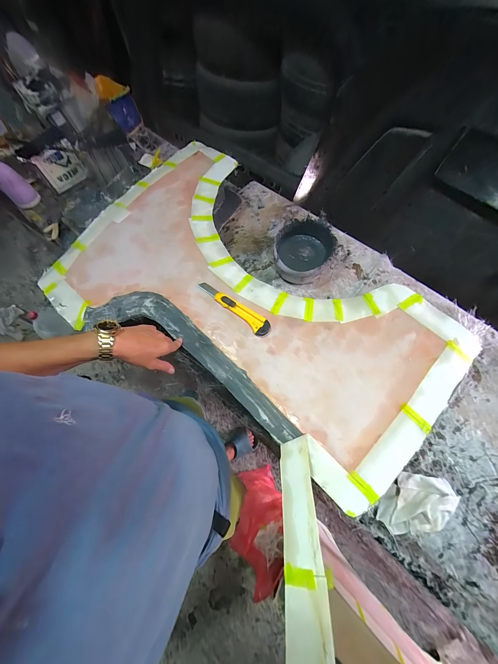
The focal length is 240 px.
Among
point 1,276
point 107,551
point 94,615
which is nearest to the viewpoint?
point 94,615

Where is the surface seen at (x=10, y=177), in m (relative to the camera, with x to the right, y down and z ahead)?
(-0.754, -0.489, 0.768)

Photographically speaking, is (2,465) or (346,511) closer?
(2,465)

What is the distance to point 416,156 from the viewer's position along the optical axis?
108.0 centimetres

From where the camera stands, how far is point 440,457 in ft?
1.88

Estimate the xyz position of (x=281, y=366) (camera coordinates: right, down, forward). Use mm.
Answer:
(67, 70, 494)

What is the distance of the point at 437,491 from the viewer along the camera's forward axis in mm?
528

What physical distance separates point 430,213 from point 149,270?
132.7 centimetres

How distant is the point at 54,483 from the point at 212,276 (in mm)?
446

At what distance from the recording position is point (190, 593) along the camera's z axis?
1044 millimetres

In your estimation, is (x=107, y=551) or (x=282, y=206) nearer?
(x=107, y=551)

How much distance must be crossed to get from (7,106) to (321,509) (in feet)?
6.78

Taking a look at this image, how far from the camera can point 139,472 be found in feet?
0.85

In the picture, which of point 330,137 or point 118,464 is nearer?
point 118,464

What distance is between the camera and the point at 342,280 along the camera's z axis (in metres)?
0.77

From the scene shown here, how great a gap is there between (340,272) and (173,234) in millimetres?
509

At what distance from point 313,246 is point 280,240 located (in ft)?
0.34

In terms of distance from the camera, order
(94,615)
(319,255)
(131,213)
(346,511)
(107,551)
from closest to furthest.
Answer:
(94,615) → (107,551) → (346,511) → (131,213) → (319,255)

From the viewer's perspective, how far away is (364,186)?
4.079ft

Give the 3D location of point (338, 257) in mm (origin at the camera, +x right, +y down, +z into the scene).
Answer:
(282, -235, 764)

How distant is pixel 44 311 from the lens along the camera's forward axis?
1441 mm

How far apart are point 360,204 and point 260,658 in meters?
2.08

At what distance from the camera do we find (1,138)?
71.1cm
